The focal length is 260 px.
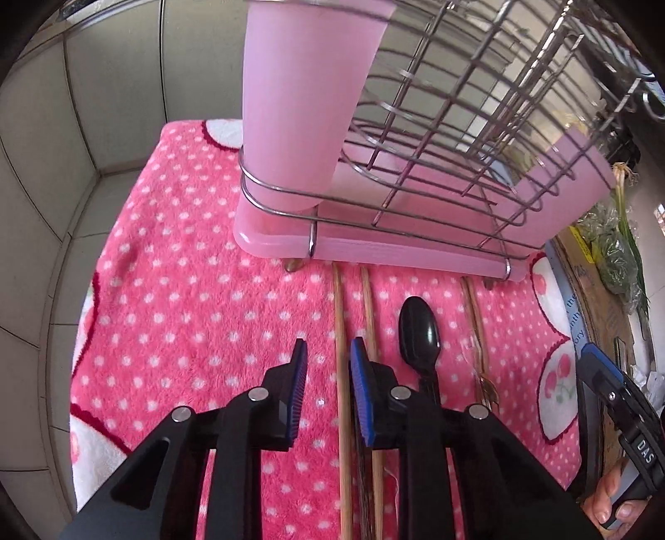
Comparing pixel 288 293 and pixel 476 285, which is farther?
pixel 476 285

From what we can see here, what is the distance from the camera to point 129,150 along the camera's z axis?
0.653 m

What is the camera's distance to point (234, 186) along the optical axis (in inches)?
7.72

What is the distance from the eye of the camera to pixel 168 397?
0.388 ft

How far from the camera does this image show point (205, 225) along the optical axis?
175 mm

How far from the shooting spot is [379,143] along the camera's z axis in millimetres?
110

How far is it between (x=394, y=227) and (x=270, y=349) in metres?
0.113

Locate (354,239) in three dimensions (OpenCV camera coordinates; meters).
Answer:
(0.015, -0.027, 0.159)

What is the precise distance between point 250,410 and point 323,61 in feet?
0.407

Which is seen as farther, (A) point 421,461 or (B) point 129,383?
(B) point 129,383

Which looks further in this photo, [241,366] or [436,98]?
[436,98]

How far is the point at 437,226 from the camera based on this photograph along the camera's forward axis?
179 millimetres

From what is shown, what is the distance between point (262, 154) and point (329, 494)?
19.7 centimetres

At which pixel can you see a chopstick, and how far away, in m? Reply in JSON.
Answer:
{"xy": [339, 332], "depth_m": 0.163}

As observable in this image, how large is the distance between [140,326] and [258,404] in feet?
0.378

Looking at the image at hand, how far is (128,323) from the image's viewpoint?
12.8cm

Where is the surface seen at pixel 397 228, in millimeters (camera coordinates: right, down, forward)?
(46, -37, 168)

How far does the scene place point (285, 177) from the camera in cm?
12.6
